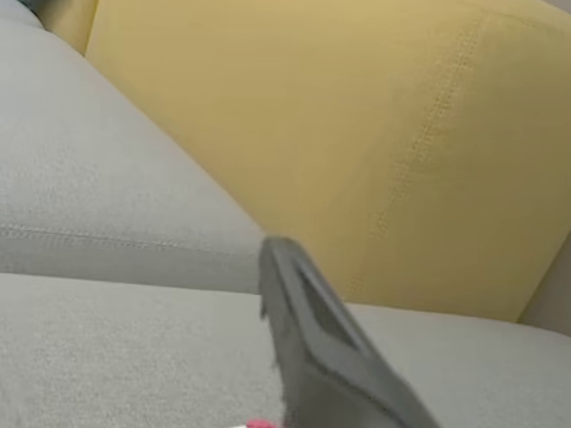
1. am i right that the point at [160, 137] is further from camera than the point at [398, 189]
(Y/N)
Y
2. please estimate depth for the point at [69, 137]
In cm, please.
about 77.7 centimetres
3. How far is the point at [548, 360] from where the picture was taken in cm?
about 68.1 centimetres
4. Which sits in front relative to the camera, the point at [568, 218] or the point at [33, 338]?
the point at [33, 338]
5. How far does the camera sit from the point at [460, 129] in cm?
about 75.6 centimetres
